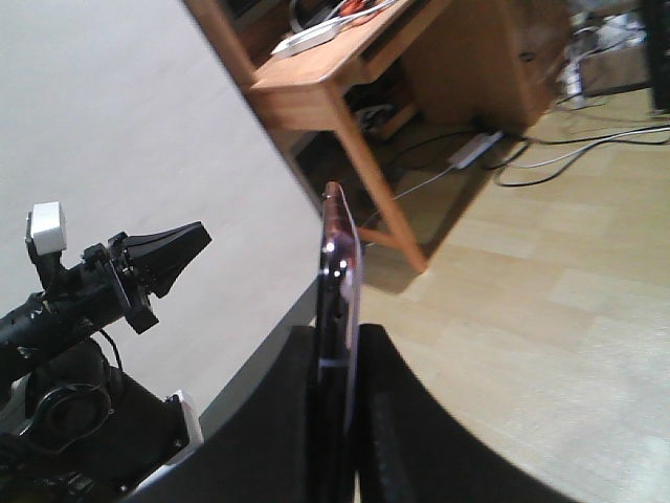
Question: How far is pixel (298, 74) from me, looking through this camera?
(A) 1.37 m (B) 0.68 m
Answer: A

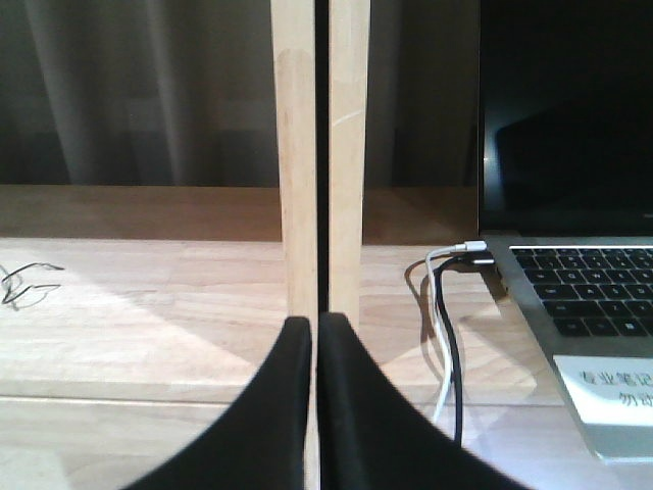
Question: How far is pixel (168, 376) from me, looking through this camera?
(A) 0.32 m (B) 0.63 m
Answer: A

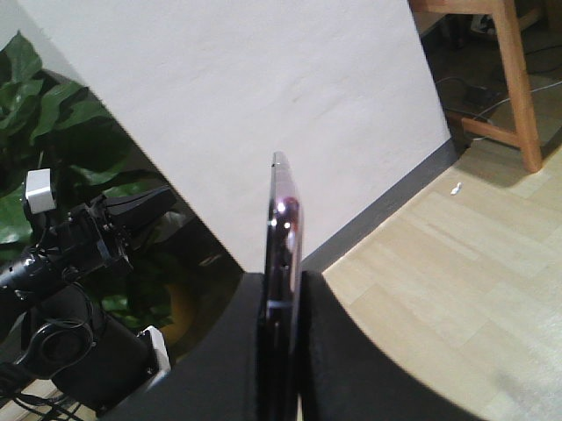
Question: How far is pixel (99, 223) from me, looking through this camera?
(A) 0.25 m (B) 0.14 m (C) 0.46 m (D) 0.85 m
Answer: C

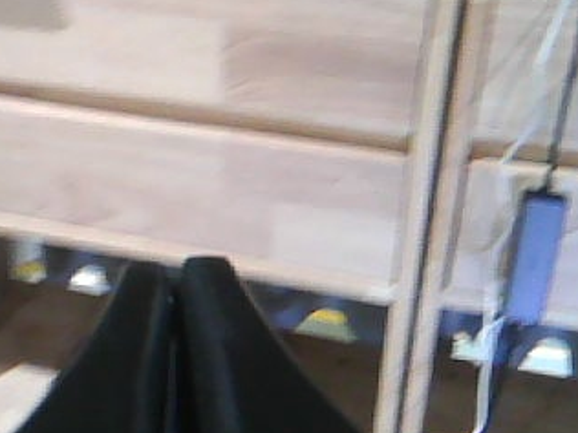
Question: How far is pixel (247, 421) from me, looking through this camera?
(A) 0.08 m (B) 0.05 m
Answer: A

